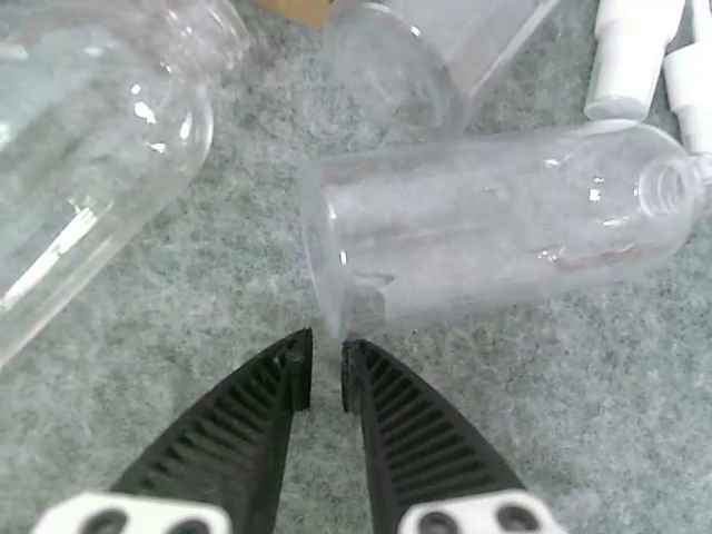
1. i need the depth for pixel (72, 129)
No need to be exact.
Around 12 cm
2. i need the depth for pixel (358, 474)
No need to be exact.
Around 14 cm
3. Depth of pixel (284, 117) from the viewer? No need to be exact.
Around 14 cm
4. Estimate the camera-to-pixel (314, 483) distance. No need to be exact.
Around 13 cm
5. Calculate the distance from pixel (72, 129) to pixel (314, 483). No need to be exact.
Around 11 cm
